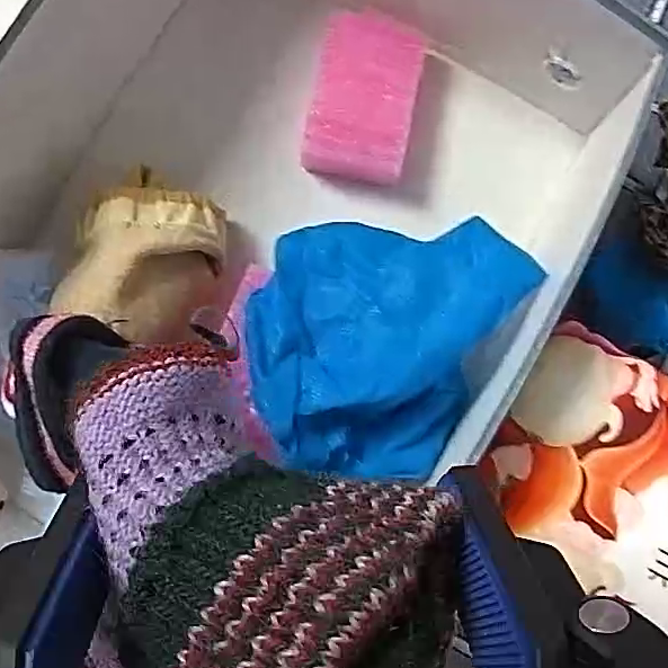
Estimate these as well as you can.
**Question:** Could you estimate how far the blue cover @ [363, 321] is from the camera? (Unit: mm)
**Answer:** 230 millimeters.

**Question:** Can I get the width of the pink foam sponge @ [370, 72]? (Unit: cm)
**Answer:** 4.1 centimeters.

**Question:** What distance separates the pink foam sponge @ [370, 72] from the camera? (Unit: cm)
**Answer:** 27.7 centimeters.

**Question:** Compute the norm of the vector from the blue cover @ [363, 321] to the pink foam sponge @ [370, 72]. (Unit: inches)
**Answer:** 4.4 inches.

